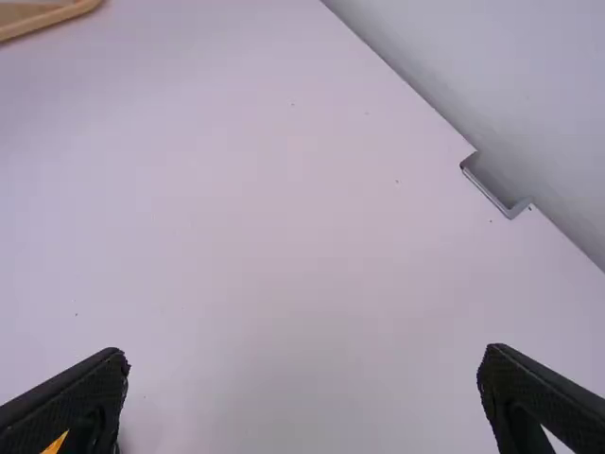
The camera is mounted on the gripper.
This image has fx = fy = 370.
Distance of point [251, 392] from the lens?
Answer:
roughly 0.237 m
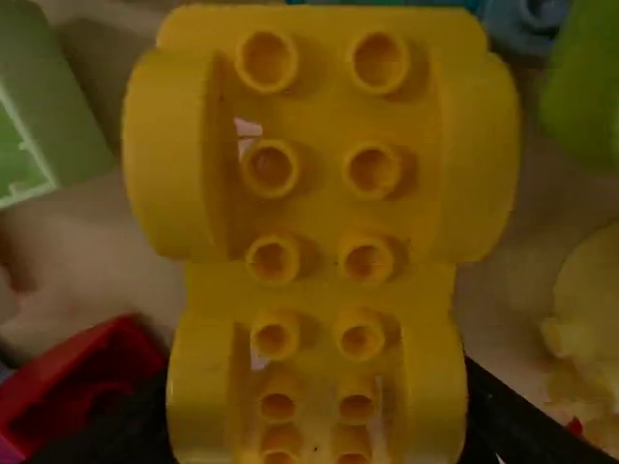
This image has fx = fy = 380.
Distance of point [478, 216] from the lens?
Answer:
roughly 0.057 m
